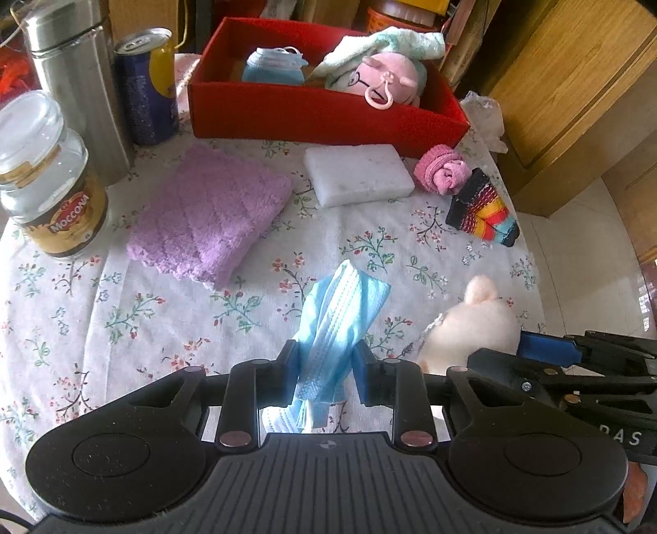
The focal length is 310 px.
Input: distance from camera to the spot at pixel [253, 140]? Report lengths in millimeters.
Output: 287 millimeters
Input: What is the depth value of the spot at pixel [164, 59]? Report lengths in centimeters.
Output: 17.9 centimeters
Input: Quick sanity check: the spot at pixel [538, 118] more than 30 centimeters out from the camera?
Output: yes
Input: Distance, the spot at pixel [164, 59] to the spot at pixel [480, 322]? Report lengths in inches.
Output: 11.9 inches
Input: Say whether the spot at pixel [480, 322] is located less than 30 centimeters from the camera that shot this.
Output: yes
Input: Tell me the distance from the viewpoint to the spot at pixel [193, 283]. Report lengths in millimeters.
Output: 222 millimeters
